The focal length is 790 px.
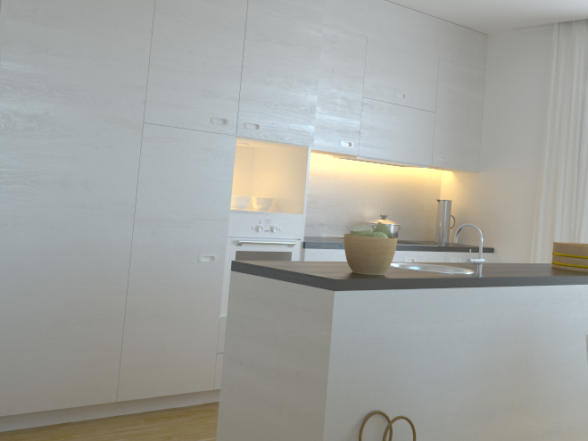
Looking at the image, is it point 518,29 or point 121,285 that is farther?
point 518,29

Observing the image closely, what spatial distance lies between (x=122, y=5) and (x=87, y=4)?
7.5 inches

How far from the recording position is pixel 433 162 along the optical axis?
6.04 m

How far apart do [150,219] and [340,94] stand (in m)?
1.76

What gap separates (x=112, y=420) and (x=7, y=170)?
55.7 inches

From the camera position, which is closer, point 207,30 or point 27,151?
point 27,151

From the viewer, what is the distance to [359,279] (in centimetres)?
277

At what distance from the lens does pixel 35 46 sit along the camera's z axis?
12.5ft

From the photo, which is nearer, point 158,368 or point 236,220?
point 158,368

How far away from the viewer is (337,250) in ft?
17.0

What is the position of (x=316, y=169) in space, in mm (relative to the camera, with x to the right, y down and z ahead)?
(164, -377, 5790)

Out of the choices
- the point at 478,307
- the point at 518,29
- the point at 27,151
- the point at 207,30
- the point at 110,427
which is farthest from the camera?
the point at 518,29

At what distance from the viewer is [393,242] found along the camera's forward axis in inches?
117

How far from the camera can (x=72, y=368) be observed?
4.06 meters

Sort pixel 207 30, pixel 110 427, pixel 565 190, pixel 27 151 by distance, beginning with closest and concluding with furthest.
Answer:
pixel 27 151, pixel 110 427, pixel 207 30, pixel 565 190

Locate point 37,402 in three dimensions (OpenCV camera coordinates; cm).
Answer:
(-122, 86, 397)

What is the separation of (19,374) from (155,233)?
95 centimetres

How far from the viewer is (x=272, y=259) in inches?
191

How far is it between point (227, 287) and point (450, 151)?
2.40 meters

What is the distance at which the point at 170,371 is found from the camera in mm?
4432

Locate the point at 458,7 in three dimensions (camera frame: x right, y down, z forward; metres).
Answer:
(1.20, -1.55, 5.61)

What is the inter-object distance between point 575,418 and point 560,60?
303cm

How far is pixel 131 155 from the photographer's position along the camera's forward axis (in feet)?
13.7
